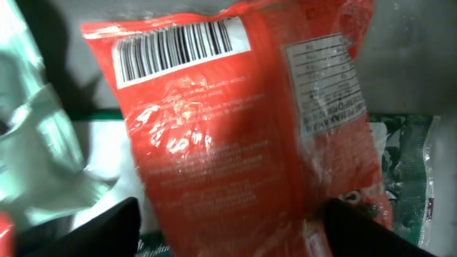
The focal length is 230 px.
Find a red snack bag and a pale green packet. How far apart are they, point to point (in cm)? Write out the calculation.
Red snack bag: at (233, 82), depth ≈ 7.4 cm
Pale green packet: at (48, 189), depth ≈ 7.8 cm
Difference in the image plane ≈ 7.3 cm
Depth difference = 7.8 - 7.4 = 0.4 cm
Straight-line distance = √(difference in the image plane² + depth difference²) = √(7.3² + 0.4²) = 7.3 cm
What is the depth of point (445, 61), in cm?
14.1
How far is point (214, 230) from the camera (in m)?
0.08
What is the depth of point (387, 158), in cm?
13.9
